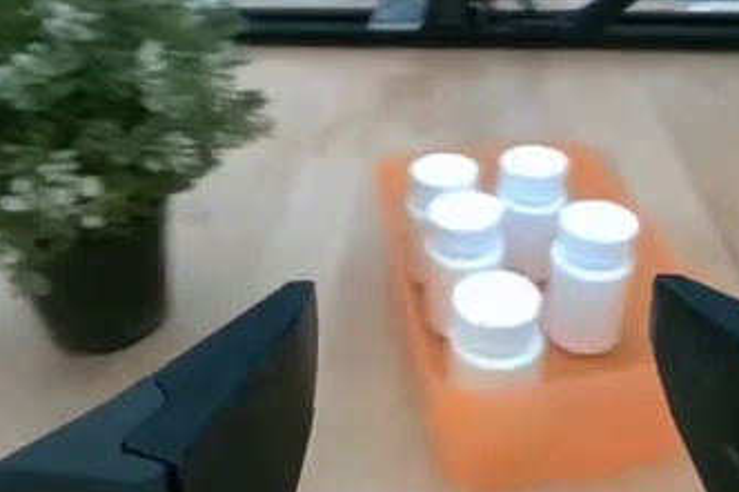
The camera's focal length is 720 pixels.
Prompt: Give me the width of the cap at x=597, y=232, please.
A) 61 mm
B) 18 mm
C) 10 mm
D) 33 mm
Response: D

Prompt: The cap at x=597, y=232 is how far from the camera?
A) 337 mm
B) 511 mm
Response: A

